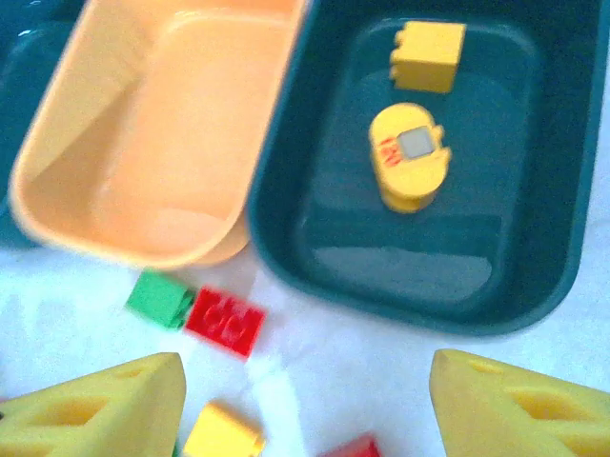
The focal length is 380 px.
In this shot, the vertical image direction of the red brick at (224, 323) with respect to the yellow brick at (221, 433) is up.
Vertical direction in the photo, the yellow brick at (221, 433) to the green brick at (157, 298): up.
The sideways direction that takes the gripper toward the green brick at (157, 298) is left.
Horizontally, the red brick at (224, 323) falls on this side of the gripper in the photo: left
